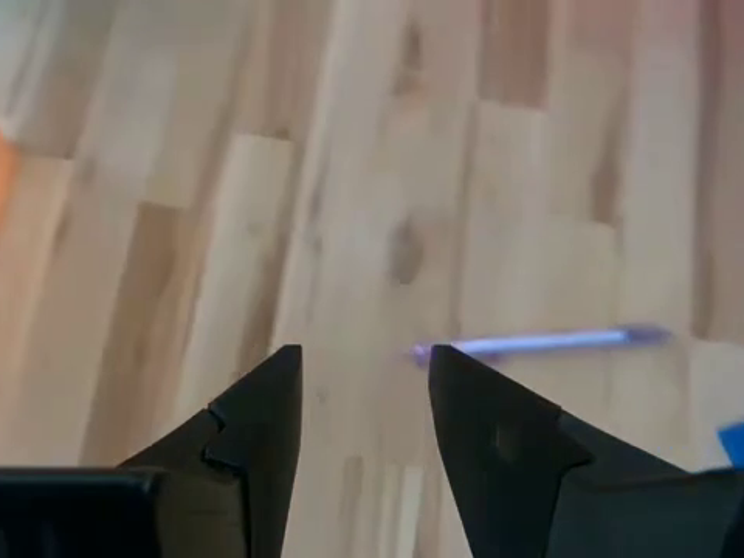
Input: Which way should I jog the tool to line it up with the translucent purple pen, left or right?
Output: Right
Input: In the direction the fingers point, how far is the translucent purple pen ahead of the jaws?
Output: 143 millimetres
